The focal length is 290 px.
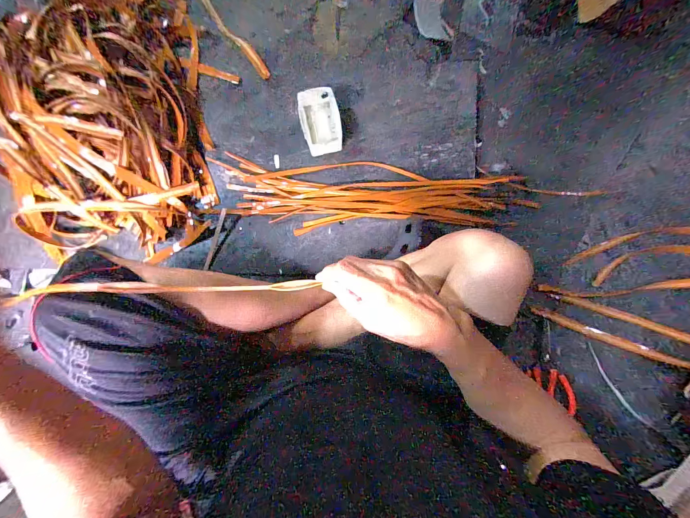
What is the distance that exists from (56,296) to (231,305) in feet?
0.618

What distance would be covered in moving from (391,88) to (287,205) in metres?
0.300

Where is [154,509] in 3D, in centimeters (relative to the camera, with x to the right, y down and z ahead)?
(-17.1, 22.5, 26.1)

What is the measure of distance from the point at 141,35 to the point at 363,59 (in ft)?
1.341

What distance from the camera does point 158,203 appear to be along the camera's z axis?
0.513 m

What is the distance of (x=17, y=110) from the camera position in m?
0.444

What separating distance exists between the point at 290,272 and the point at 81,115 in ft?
1.334

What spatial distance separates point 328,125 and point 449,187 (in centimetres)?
25.8

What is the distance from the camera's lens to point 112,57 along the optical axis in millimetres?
486

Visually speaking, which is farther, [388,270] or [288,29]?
[288,29]

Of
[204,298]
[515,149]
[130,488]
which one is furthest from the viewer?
[515,149]

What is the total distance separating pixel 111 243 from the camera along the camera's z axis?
1.771 ft

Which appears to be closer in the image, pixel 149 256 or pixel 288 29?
pixel 149 256

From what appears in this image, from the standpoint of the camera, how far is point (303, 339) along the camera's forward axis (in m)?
0.446

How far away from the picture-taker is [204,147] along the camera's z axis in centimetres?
53.3

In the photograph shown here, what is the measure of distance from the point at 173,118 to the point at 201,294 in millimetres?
329

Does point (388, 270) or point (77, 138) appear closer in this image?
point (388, 270)

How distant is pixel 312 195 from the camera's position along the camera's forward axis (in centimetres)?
54.6

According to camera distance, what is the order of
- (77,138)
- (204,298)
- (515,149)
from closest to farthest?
(204,298)
(77,138)
(515,149)

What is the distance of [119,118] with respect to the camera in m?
0.453

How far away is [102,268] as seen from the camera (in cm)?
36.9

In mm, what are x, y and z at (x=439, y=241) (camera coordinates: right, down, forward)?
(135, -25, 416)

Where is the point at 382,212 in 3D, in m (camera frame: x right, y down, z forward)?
(0.071, -0.087, 0.551)
